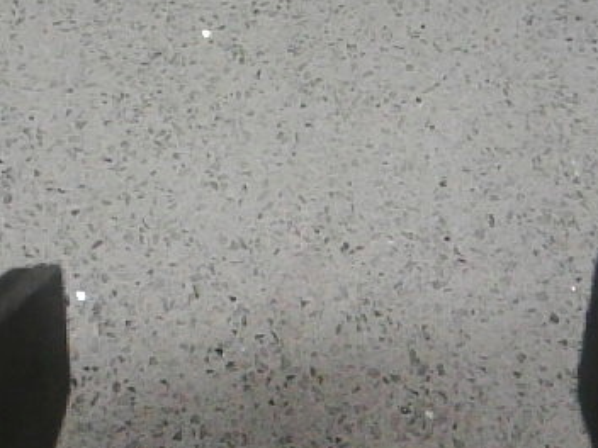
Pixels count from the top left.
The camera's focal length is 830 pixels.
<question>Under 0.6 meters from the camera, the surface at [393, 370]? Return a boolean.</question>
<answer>True</answer>
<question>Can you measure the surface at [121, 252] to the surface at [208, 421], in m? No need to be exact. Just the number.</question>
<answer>0.06</answer>
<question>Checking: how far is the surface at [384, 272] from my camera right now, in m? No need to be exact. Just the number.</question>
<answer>0.27</answer>
